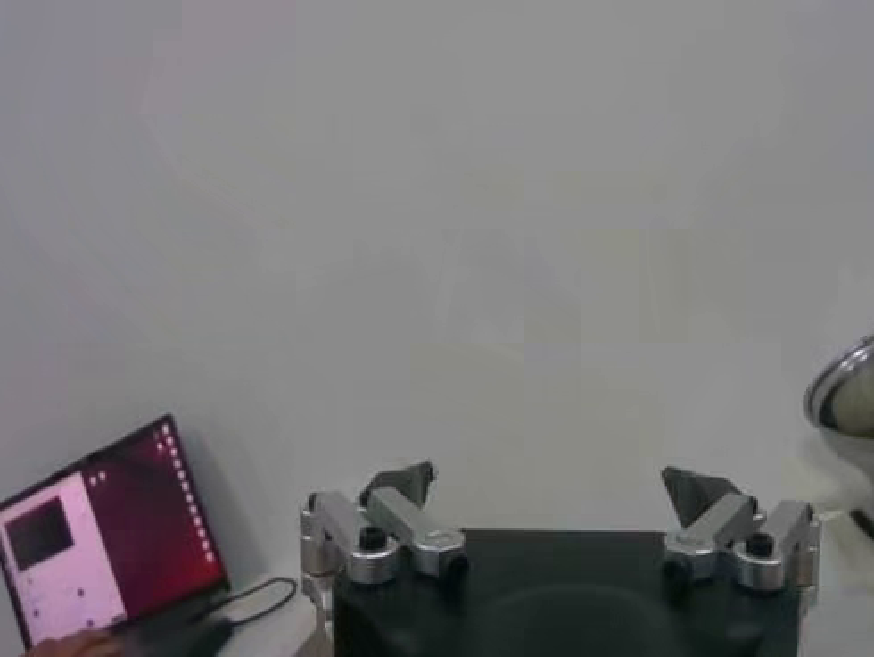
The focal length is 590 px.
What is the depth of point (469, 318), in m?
0.735
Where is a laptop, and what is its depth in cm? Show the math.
Pixel: (98, 534)
Edge pixels: (75, 462), (129, 619)
Apparent size = sqrt((129 - 75)^2 + (619 - 462)^2) = 166 px
True size: about 22.8 cm
Distance = focal length * true size / apparent size = 590 * 22.8 / 166 = 81.0 cm
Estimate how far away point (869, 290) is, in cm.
65.6
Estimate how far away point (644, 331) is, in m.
0.700
